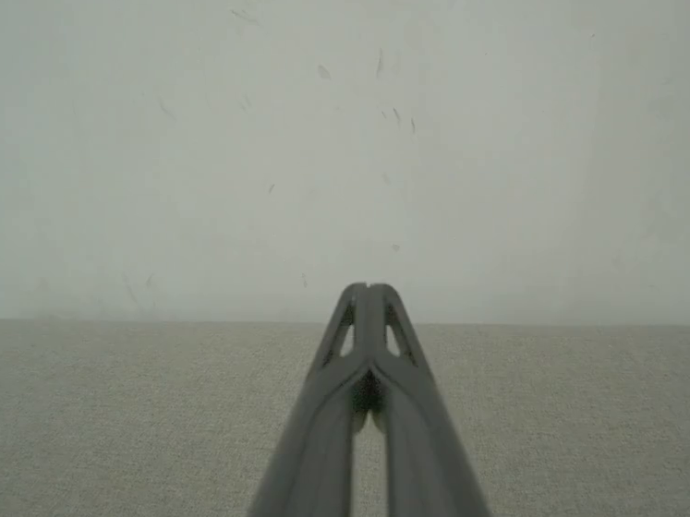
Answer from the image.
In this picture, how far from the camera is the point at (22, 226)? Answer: Roughly 662 mm.
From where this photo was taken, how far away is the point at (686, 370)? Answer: Roughly 360 mm.
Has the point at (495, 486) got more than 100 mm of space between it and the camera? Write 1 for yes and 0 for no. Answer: 1
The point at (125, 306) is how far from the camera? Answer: Roughly 694 mm.
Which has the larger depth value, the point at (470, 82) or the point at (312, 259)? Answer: The point at (312, 259).
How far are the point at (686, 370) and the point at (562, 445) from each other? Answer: Roughly 157 mm.
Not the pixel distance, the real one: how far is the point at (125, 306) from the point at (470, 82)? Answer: Roughly 574 mm.
